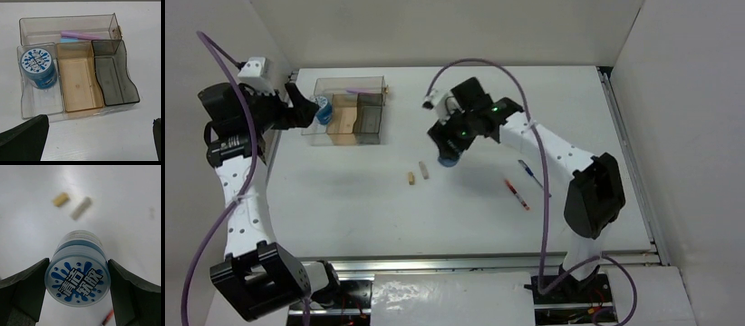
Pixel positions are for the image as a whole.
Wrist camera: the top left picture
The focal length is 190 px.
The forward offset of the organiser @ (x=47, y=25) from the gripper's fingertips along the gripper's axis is 35.4 cm.
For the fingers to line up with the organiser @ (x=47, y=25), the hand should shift 14.2 cm left.
